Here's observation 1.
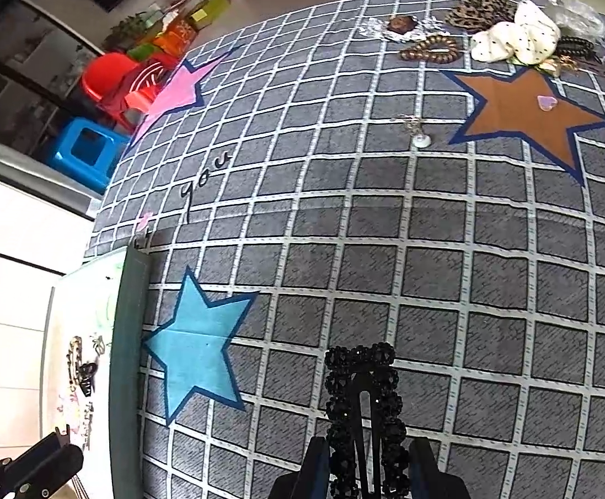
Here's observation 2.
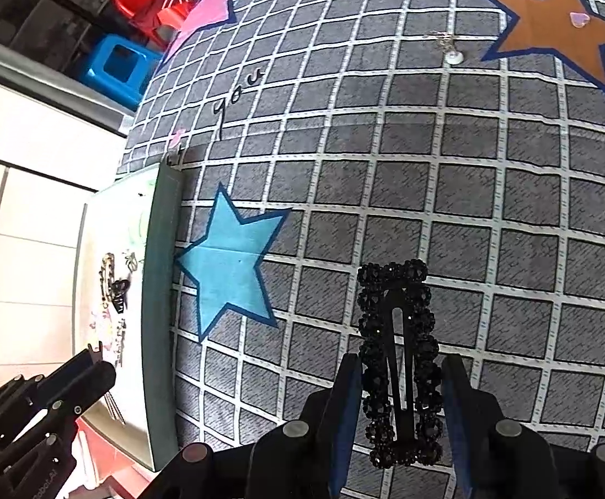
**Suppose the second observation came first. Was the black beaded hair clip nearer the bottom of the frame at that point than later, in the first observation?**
no

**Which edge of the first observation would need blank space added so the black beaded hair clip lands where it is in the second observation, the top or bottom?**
bottom

